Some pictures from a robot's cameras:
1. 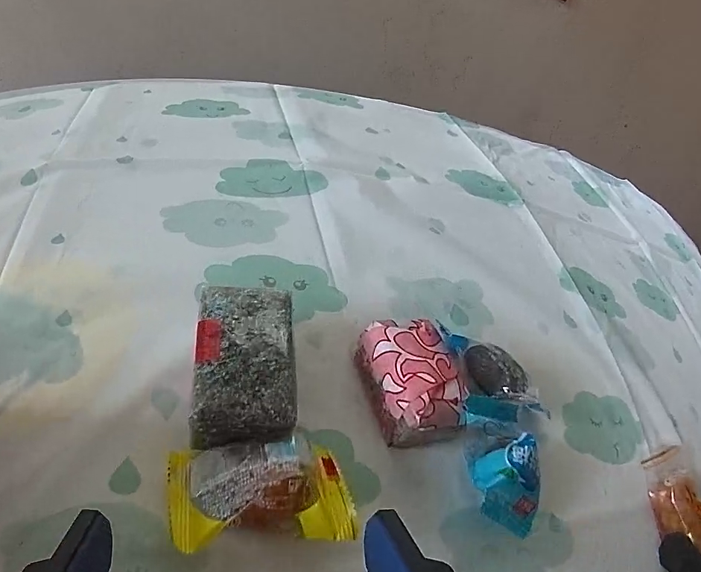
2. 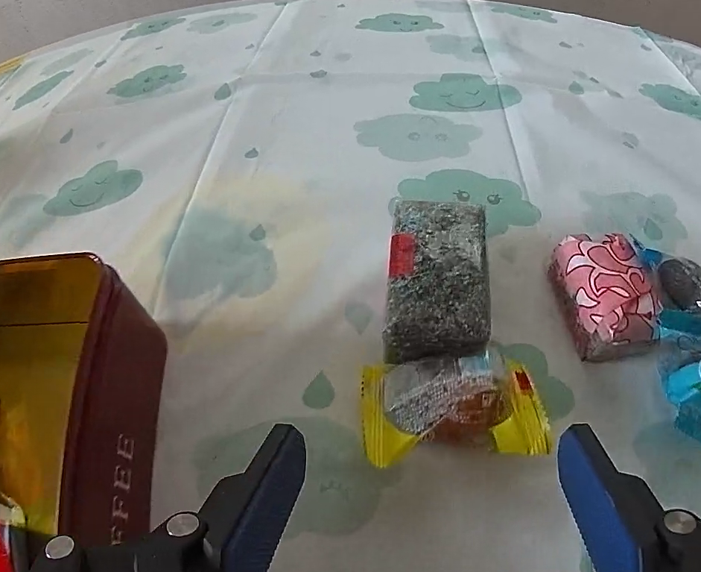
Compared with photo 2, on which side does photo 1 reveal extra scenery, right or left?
right
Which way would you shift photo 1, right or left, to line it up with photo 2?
right
